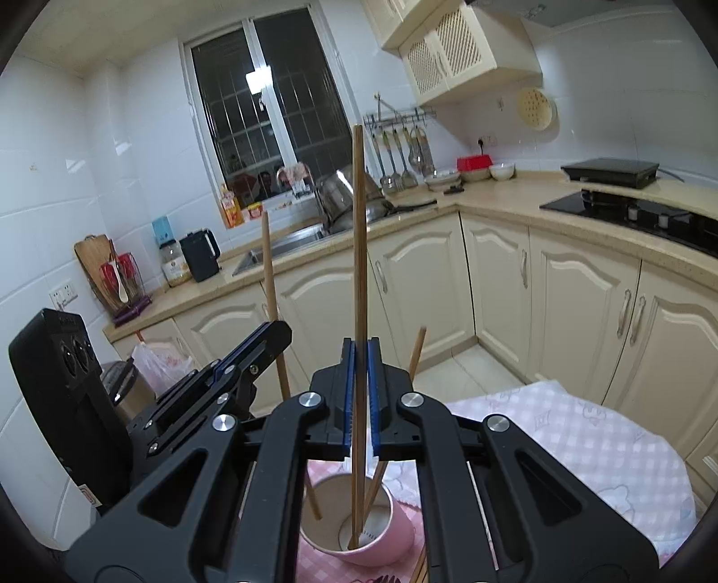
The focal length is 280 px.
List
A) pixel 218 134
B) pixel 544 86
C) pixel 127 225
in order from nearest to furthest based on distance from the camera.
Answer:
pixel 544 86
pixel 127 225
pixel 218 134

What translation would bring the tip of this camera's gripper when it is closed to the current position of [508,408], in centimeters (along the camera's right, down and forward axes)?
(19.1, 13.8, 16.8)

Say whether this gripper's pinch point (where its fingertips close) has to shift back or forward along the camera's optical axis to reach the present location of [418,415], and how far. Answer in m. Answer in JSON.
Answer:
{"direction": "back", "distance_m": 0.055}

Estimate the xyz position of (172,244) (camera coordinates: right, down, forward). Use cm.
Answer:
(-105.3, -17.9, 127.8)

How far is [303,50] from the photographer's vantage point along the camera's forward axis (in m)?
1.285

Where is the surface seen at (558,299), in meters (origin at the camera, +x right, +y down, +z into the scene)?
(0.613, 0.073, 0.702)

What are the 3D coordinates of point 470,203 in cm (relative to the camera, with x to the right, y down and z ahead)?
(43.5, -29.3, 102.9)

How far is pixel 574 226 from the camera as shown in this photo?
0.557 m

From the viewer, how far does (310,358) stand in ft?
3.804

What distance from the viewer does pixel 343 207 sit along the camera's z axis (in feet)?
4.102

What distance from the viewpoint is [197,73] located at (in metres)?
1.160

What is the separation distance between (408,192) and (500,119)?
28.33 inches

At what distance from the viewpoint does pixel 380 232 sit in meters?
1.071

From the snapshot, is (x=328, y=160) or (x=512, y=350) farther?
(x=328, y=160)

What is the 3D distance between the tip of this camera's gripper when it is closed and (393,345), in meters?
1.163

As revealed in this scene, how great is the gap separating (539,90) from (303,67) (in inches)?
52.94

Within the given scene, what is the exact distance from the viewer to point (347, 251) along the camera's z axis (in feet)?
3.480

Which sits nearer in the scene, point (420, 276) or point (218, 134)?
point (420, 276)

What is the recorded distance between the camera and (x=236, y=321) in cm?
102.7

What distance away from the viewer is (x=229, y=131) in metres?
1.354

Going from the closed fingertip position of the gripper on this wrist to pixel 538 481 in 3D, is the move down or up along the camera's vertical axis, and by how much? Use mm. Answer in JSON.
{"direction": "down", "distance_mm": 18}

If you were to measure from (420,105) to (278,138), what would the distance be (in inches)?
35.05

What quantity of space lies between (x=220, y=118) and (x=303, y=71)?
587 millimetres

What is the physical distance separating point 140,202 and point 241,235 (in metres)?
0.675

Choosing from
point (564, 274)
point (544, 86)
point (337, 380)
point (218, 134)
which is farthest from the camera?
point (218, 134)

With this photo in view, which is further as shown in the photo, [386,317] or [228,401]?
[386,317]

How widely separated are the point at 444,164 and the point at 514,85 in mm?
725
